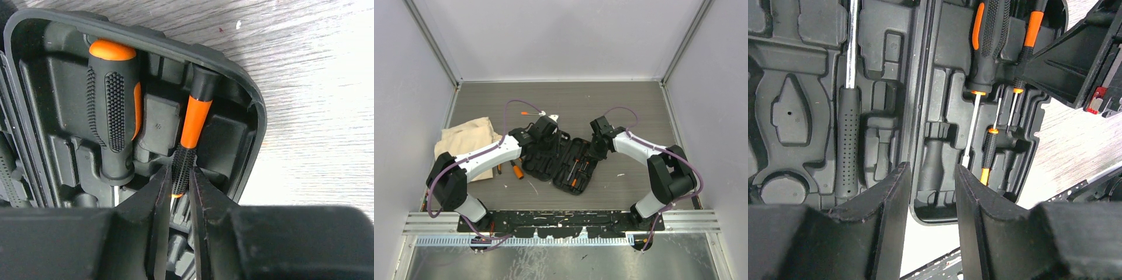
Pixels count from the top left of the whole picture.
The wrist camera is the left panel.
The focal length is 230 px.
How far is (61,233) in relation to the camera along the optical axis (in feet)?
0.103

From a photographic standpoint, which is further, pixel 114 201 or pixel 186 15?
pixel 114 201

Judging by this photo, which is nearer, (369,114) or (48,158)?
(369,114)

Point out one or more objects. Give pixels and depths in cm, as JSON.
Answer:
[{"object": "thick black-and-orange screwdriver", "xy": [114, 110], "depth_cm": 11.8}, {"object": "thin orange-and-black driver", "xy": [190, 140], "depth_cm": 12.3}]

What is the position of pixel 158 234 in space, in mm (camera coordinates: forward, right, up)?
(71, -8, -29)

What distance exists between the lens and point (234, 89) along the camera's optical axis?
12.2 centimetres

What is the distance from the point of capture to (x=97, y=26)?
0.100 meters

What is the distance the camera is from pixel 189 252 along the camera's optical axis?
0.656ft

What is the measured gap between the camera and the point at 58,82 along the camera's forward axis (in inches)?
5.64

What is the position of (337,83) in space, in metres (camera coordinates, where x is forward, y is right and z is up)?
(0.114, 0.078, 0.030)

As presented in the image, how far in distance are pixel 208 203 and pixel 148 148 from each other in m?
0.067

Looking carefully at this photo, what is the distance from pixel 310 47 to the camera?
4.29 inches

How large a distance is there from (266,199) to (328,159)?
52 mm

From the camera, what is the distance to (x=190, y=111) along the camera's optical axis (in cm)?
11.4

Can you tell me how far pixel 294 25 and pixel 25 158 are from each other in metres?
0.197

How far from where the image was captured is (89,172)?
0.169 m

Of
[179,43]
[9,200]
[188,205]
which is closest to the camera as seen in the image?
[179,43]

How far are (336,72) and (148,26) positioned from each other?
0.100 meters
